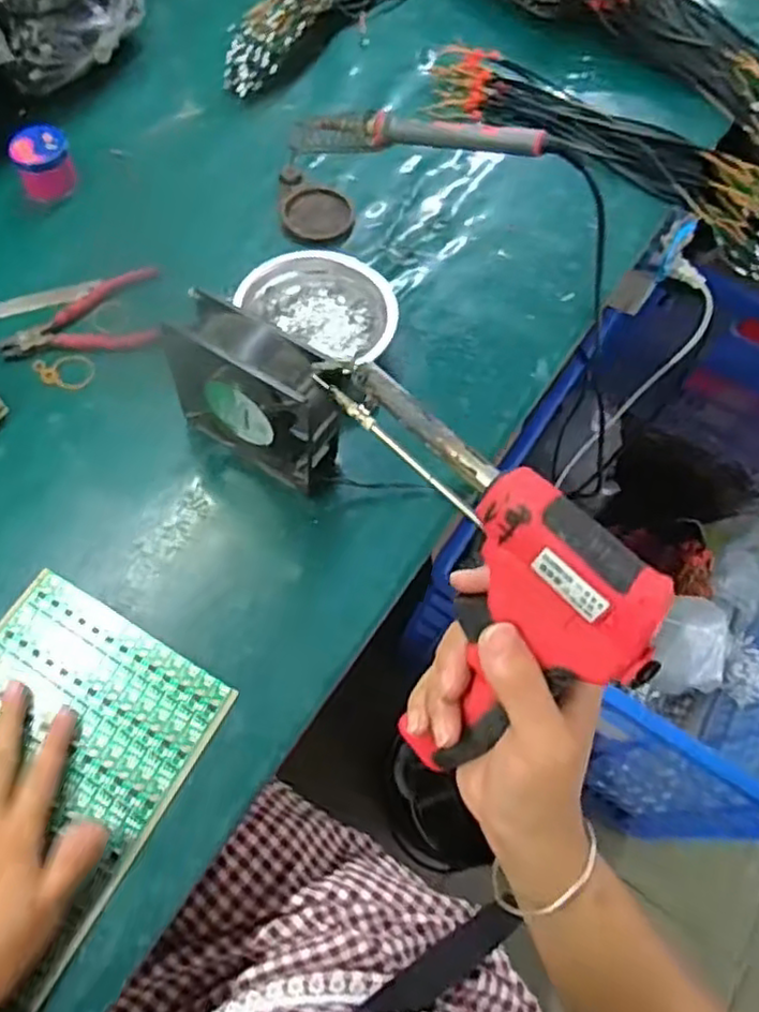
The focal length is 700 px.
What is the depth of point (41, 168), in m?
0.639
